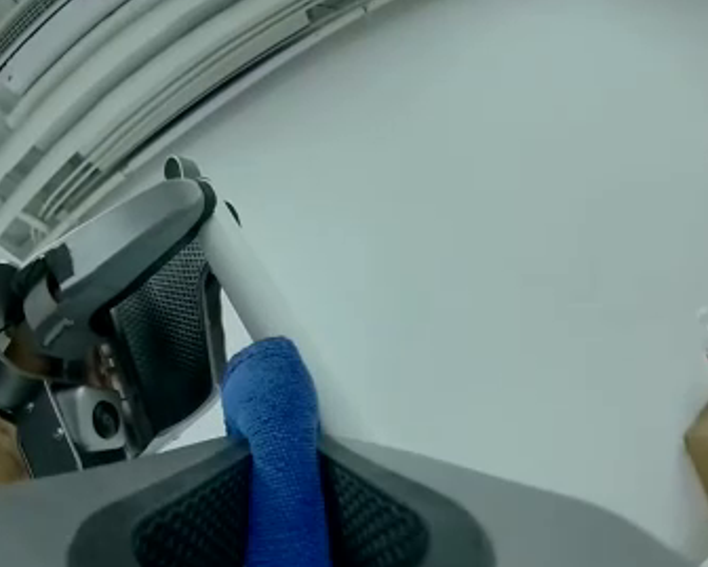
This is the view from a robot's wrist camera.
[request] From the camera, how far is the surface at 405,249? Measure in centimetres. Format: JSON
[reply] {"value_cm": 88.8}
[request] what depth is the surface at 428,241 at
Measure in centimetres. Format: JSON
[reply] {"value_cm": 88.5}
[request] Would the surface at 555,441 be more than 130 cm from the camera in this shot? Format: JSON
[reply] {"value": false}
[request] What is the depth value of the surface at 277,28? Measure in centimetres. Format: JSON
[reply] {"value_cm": 119.8}
